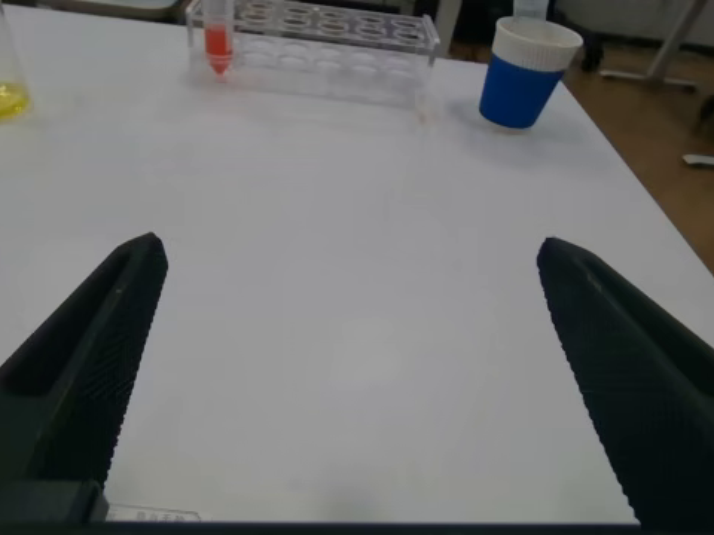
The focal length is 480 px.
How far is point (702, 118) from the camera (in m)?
2.427
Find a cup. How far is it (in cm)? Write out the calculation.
Position in the image: (536, 45)
Edges: (489, 66), (557, 80)
Size in pixels = √((557 − 489)² + (80 − 66)²) = 69 px
Actual size ≈ 6.4 cm
Depth = focal length × actual size ÷ size in pixels = 480 × 6.4 ÷ 69 = 44.5 cm
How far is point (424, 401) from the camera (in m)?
0.259
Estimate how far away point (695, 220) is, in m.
1.736
